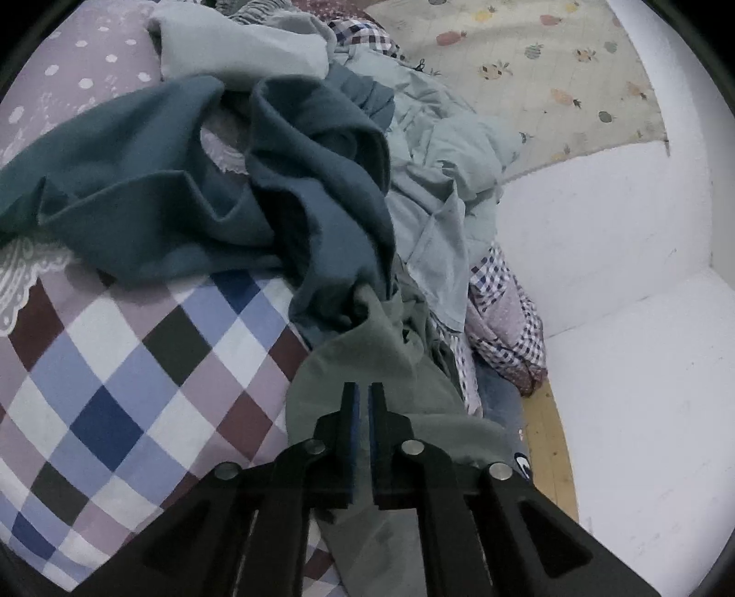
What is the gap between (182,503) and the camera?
50mm

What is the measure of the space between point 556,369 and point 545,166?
3.749 feet

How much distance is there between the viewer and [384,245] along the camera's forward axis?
0.587 feet

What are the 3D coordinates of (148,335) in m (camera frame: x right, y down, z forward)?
(-0.083, 0.007, 0.087)

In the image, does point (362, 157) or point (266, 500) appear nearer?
point (266, 500)

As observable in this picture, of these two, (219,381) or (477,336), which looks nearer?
(219,381)

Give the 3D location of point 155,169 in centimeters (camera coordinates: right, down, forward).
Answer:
(-7.9, -5.7, 7.6)

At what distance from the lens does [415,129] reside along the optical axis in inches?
21.54

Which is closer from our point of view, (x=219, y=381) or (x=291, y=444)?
(x=219, y=381)

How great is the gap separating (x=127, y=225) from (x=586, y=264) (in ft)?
6.037

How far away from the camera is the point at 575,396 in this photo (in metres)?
1.182

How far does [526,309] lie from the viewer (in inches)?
45.64

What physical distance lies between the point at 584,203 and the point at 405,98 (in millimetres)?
1185

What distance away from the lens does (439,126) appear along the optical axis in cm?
52.4

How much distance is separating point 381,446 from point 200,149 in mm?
163

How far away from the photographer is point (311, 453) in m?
0.076

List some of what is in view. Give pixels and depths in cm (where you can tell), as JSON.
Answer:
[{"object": "olive-green garment", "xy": [368, 349], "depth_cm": 17.9}, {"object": "dark teal garment", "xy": [184, 184], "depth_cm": 8.2}, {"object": "white wall", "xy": [620, 322]}, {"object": "checked bedspread", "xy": [115, 391]}]

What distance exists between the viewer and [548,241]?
4.048ft
